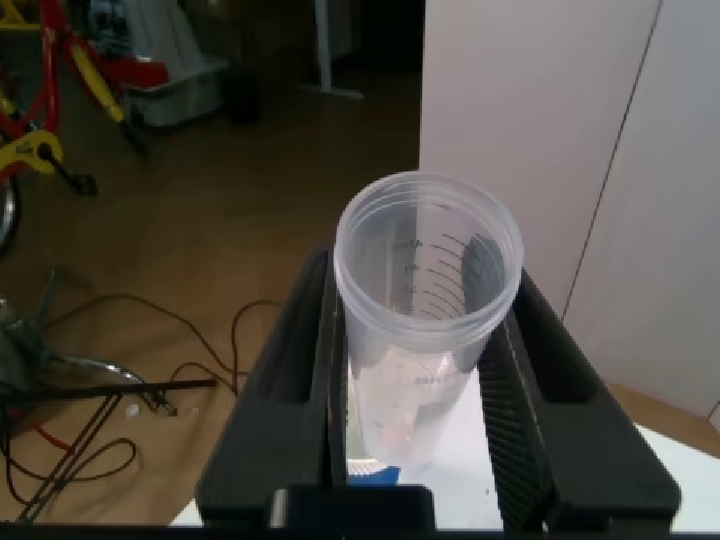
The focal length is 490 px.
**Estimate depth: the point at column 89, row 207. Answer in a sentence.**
The point at column 89, row 207 lies at roughly 7.5 feet from the camera.

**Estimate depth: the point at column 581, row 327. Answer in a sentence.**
The point at column 581, row 327 lies at roughly 4.2 feet from the camera.

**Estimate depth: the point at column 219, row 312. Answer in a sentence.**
The point at column 219, row 312 lies at roughly 5.5 feet from the camera.

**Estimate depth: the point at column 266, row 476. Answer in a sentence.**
The point at column 266, row 476 lies at roughly 0.2 feet from the camera.

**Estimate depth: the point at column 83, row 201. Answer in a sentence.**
The point at column 83, row 201 lies at roughly 7.6 feet from the camera.

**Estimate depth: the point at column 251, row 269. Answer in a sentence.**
The point at column 251, row 269 lies at roughly 6.1 feet from the camera.

